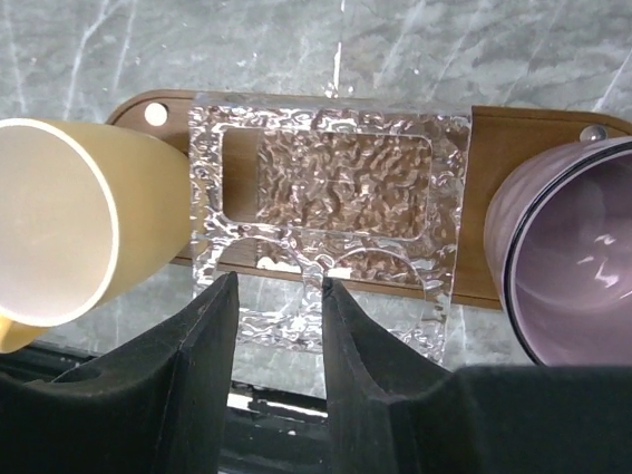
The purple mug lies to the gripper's right.
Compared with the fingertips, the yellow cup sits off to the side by 11 cm to the left.
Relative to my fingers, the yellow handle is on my left.
